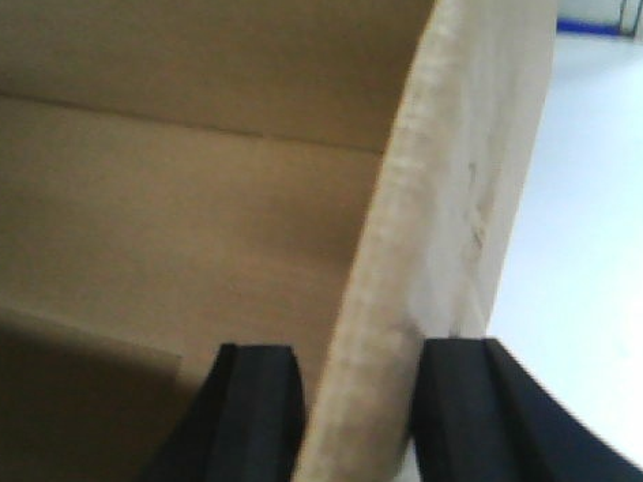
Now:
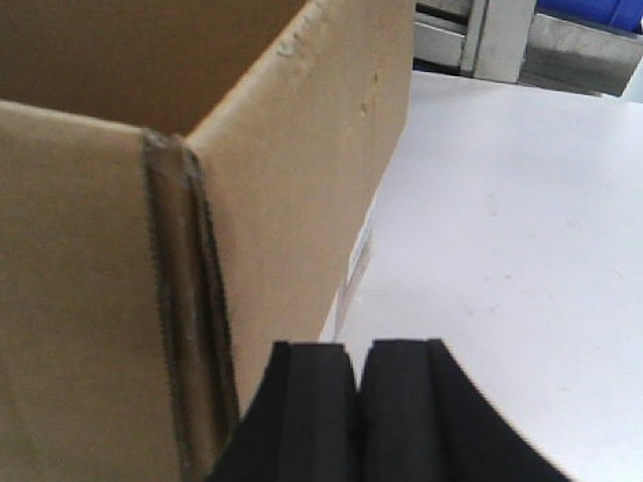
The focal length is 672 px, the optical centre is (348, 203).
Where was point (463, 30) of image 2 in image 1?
out of view
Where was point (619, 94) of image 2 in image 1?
out of view
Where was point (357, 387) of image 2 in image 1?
on the gripper
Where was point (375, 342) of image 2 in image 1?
on the gripper
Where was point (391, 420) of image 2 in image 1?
on the gripper
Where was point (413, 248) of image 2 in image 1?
[565, 277]
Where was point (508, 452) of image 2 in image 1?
on the gripper
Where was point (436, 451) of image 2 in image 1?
on the gripper
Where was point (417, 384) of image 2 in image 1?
on the gripper
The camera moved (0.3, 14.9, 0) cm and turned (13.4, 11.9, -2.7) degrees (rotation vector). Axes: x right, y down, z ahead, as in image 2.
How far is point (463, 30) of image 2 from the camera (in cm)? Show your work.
Same point in image 1: out of view, so can't triangulate
Estimated depth: about 73.0 cm
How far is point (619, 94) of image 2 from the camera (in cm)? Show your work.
Same point in image 1: out of view, so can't triangulate
Estimated depth: about 77.6 cm
